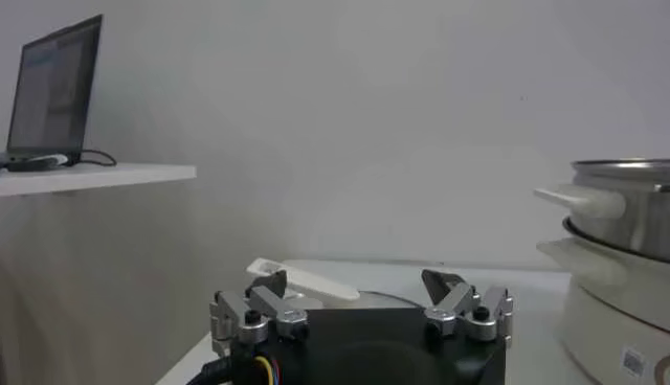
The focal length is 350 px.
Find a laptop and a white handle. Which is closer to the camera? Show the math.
Laptop: pixel (57, 70), depth: about 68.0 cm
White handle: pixel (594, 268), depth: about 30.7 cm
Depths: 30.7 < 68.0
Answer: white handle
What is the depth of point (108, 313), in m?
0.91
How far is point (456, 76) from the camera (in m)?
0.63
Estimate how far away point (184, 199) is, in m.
0.79
